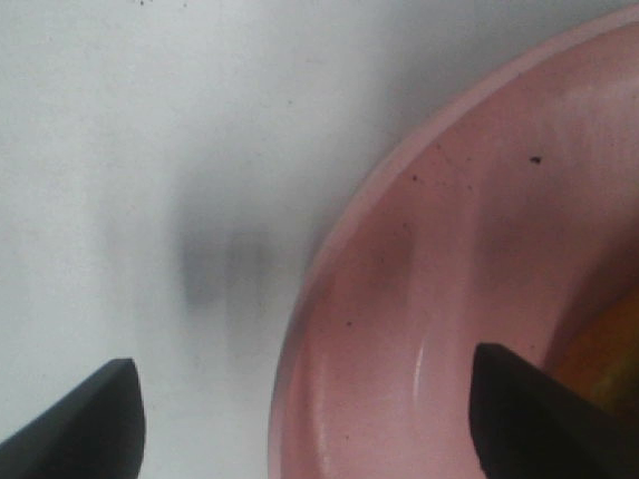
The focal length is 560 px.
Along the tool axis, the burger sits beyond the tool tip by 2.4 centimetres.
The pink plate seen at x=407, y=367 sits 5.1 centimetres from the gripper's fingertips.
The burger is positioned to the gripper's right.
